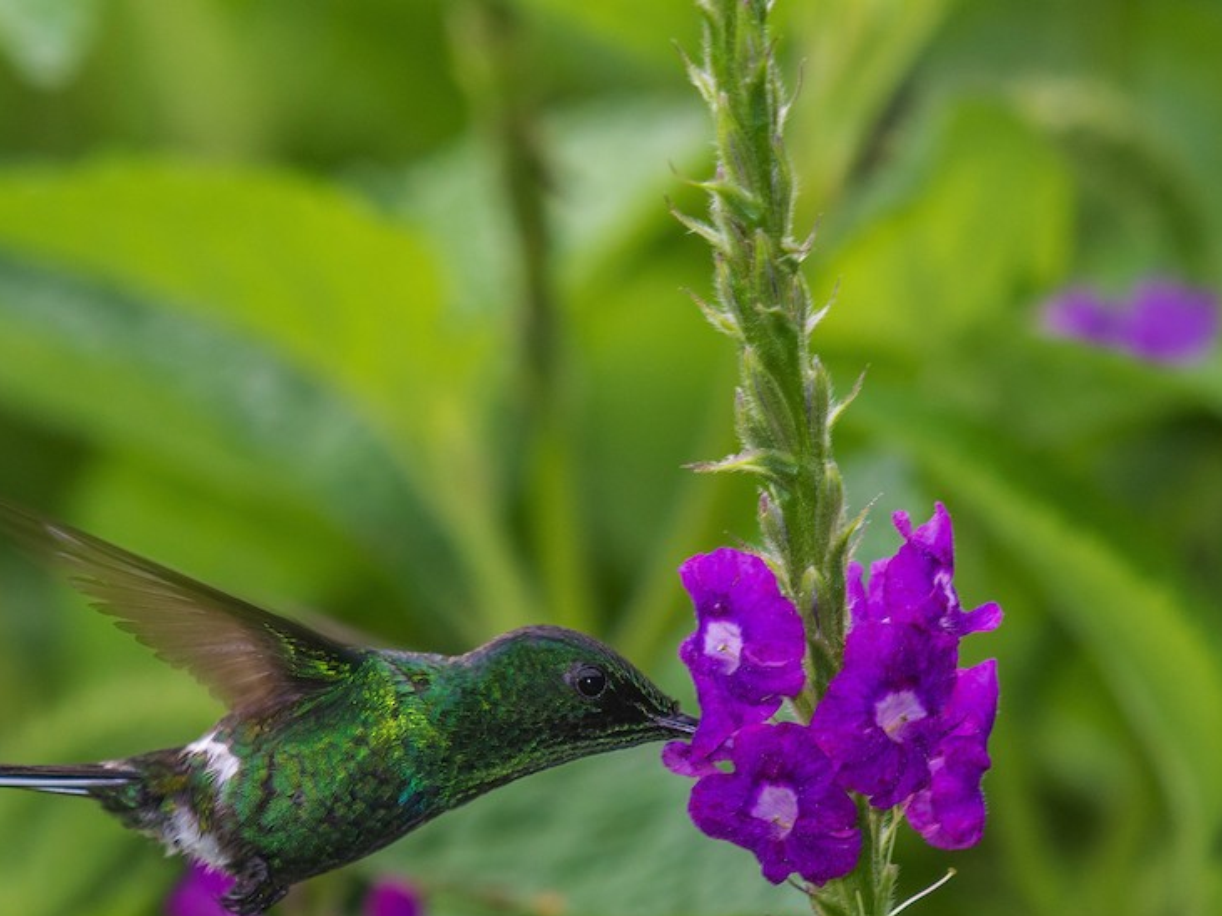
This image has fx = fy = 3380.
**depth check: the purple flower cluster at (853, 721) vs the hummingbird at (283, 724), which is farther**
The hummingbird

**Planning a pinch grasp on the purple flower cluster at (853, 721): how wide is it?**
About 27 mm

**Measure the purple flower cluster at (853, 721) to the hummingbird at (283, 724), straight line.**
About 69 mm

